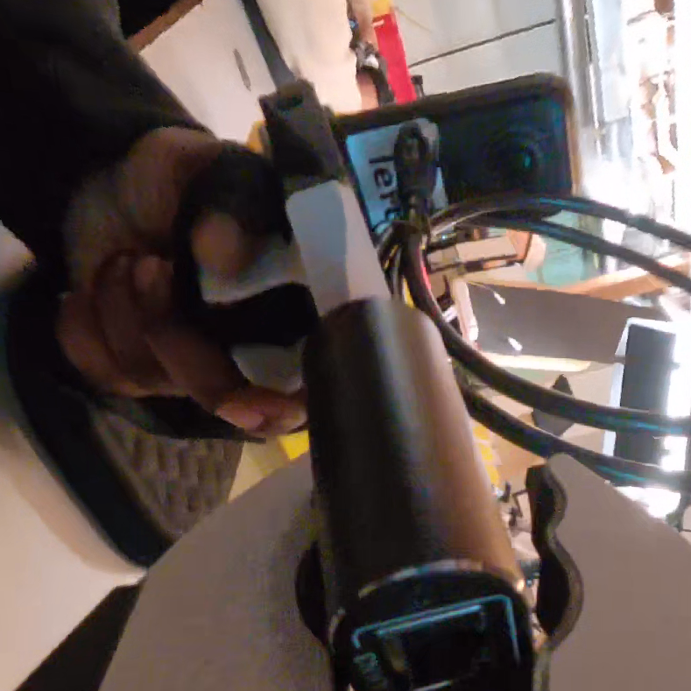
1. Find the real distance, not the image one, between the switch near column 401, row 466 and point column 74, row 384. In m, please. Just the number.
0.191
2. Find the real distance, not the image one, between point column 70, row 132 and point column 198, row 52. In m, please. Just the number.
0.405
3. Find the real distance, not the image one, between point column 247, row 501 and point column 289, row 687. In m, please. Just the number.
0.040
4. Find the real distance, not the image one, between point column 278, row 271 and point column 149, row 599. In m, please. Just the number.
0.109
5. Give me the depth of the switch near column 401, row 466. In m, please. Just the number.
0.096
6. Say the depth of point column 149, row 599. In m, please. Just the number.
0.089
